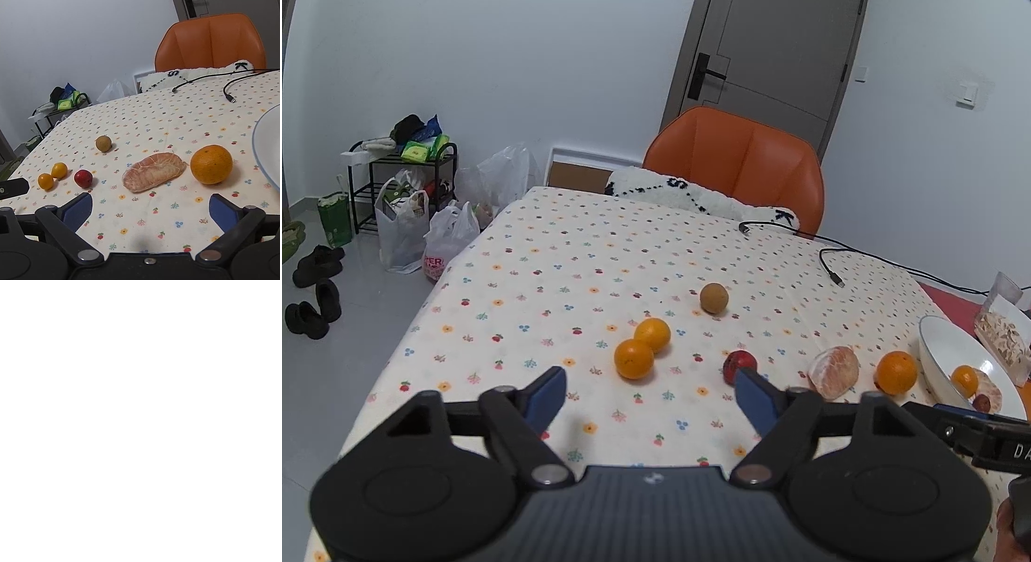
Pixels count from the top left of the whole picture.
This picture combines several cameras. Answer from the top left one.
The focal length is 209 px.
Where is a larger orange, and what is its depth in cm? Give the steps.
Pixel: (211, 163)
Opposite edges: (191, 172), (232, 157)
Span in pixels = √((232 - 191)² + (172 - 157)²) = 44 px
Physical span ≈ 4.3 cm
Distance from the camera = focal length × physical span / span in pixels = 209 × 4.3 / 44 = 20.4 cm
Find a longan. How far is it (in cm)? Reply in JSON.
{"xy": [103, 143], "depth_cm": 32.7}
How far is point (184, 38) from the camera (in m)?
0.808
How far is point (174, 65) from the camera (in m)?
0.844
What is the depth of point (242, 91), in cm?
38.1
